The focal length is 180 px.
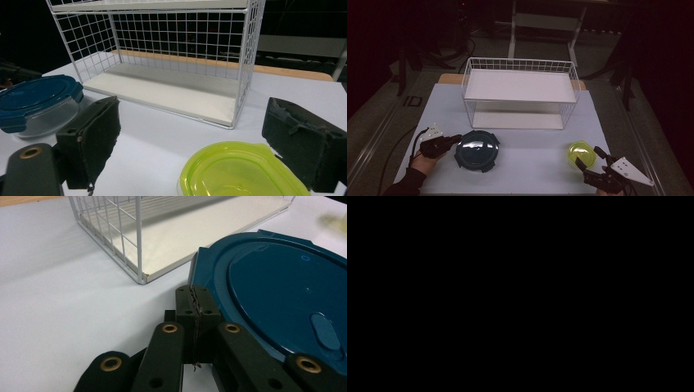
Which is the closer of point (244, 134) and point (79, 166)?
point (79, 166)

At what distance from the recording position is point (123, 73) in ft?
1.659

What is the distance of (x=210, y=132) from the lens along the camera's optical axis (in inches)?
11.95

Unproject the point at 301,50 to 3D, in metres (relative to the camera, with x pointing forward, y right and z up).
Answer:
(1.504, 1.094, 0.407)

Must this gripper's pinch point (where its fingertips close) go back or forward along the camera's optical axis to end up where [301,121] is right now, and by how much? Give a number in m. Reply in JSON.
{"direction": "back", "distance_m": 0.040}

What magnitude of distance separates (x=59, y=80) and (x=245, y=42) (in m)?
0.371

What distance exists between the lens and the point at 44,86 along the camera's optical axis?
1.163ft

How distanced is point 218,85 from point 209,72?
0.325 ft

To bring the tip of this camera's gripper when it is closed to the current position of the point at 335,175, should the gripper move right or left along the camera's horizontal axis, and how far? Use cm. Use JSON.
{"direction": "right", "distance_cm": 5.1}

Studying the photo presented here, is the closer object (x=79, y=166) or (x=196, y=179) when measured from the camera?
(x=79, y=166)

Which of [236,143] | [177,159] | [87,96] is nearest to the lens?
[236,143]

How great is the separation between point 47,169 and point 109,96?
396 mm

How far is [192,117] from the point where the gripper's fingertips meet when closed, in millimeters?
226

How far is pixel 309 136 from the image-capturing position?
0.068m

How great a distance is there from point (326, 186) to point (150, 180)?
0.681 feet

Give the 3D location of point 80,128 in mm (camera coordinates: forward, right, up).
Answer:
(64, -34, -11)

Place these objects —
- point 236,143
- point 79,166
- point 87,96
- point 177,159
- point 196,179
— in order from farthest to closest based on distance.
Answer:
point 87,96 > point 177,159 > point 236,143 > point 196,179 > point 79,166

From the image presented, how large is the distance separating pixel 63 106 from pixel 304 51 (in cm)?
181.1

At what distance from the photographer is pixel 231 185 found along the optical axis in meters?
0.167

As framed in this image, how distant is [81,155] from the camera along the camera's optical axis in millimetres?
63

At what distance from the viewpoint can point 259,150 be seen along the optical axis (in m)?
0.189

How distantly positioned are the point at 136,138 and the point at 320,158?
0.897 feet

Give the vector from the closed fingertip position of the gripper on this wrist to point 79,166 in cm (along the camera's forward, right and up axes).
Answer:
(-4.8, -4.3, -1.8)

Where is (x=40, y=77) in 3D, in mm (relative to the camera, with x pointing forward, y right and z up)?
(396, -298, 45)

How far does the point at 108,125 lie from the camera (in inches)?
3.18

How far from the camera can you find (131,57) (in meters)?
0.648

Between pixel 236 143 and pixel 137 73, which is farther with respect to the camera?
pixel 137 73
